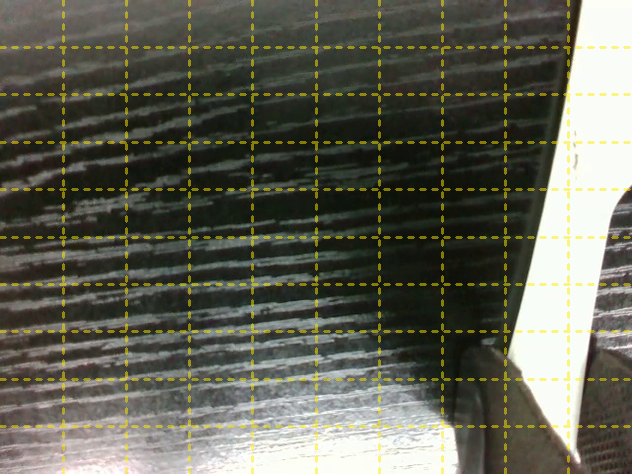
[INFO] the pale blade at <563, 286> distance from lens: 0.12 m
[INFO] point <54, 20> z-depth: 0.11 m
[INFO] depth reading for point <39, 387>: 0.13 m
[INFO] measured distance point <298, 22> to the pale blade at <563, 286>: 0.08 m
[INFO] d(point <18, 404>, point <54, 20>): 0.08 m
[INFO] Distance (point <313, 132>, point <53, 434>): 0.08 m
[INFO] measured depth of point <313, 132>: 0.12 m
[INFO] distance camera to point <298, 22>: 0.11 m
